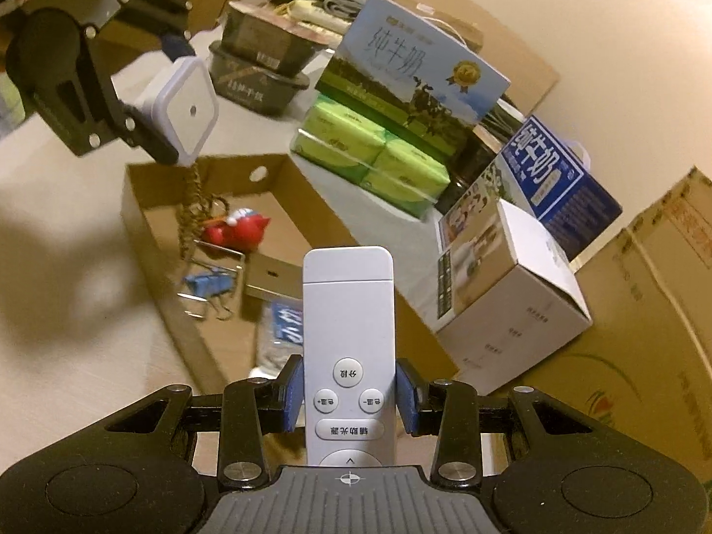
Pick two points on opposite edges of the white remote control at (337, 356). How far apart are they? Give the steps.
Real size ~ 3.4 cm
Edge pixels: (303, 357), (395, 356)
Apparent size = sqrt((395 - 303)**2 + (357 - 356)**2) = 92 px
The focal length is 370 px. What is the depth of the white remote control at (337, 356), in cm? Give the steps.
Depth = focal length * real size / apparent size = 370 * 3.4 / 92 = 13.7 cm
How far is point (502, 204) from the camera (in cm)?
38.0
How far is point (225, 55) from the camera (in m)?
0.528
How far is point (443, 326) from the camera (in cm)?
36.6
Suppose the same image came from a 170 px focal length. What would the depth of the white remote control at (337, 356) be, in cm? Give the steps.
Depth = focal length * real size / apparent size = 170 * 3.4 / 92 = 6.3 cm
